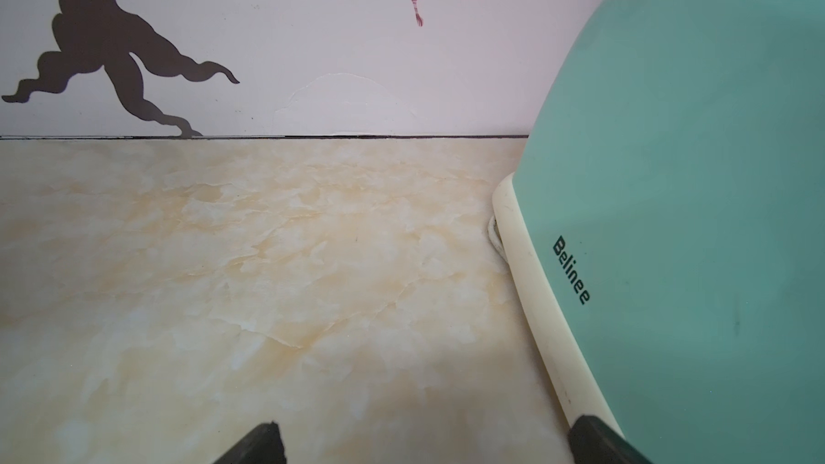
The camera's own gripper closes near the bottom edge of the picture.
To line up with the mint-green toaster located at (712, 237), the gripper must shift right.
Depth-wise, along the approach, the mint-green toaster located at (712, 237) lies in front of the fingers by 5 cm.
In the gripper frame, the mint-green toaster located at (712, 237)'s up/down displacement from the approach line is 4 cm up.
